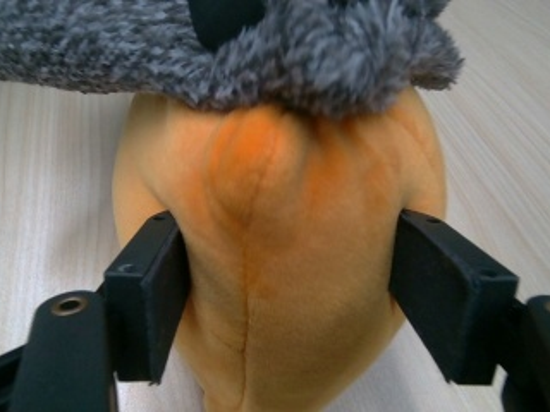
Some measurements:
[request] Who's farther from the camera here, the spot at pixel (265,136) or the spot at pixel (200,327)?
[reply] the spot at pixel (200,327)
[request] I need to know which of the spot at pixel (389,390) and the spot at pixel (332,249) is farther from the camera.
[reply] the spot at pixel (389,390)
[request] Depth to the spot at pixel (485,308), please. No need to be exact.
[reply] 3 inches
